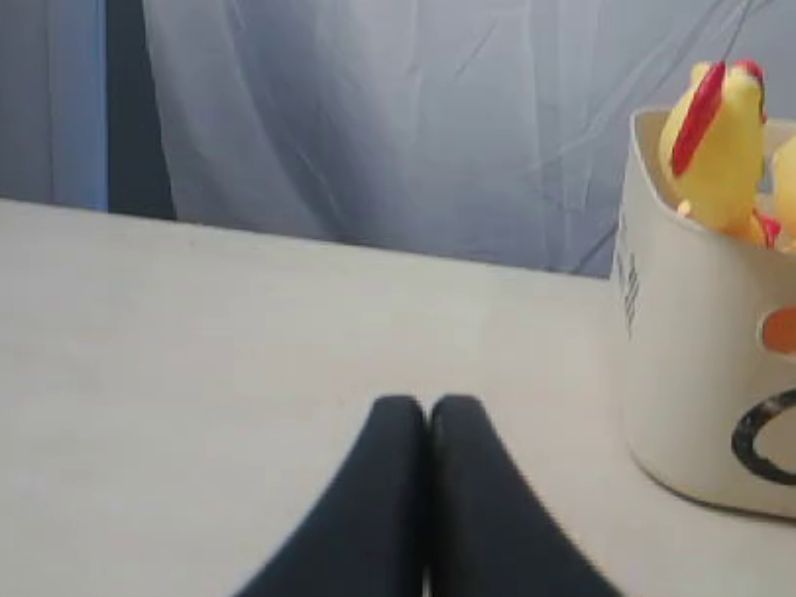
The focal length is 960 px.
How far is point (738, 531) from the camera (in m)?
0.460
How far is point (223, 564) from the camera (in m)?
0.402
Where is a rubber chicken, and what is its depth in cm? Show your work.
Location: (712, 132)
Endpoints: (661, 161), (761, 151)
Size in the image = sqrt((761 - 661)^2 + (161 - 151)^2) = 100 px
Actual size ≈ 3.8 cm
Distance = focal length * actual size / size in the image = 960 * 3.8 / 100 = 36.5 cm
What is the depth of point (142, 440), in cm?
47.2
